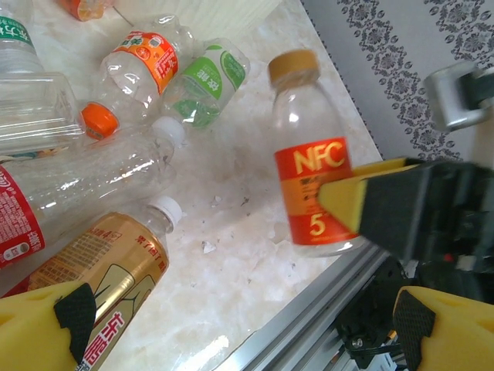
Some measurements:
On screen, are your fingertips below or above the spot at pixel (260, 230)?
Below

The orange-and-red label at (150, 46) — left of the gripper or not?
Yes

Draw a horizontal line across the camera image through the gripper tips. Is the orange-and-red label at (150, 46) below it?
No

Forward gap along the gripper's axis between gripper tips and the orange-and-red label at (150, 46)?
Roughly 9.6 inches

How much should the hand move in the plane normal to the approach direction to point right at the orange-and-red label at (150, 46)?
3.5 inches left; 2.6 inches up

